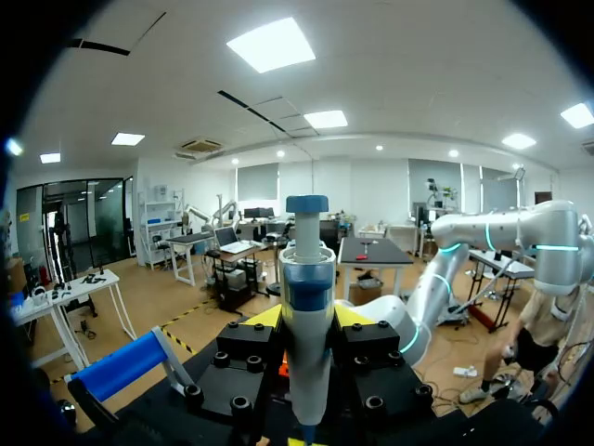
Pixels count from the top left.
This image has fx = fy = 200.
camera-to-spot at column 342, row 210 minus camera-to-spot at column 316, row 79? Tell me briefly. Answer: Roughly 3.41 m farther from the camera.
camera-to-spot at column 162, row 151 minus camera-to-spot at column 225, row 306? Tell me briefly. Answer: Roughly 0.98 m farther from the camera.
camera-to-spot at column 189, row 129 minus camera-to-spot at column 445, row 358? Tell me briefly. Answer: Roughly 1.40 m farther from the camera.
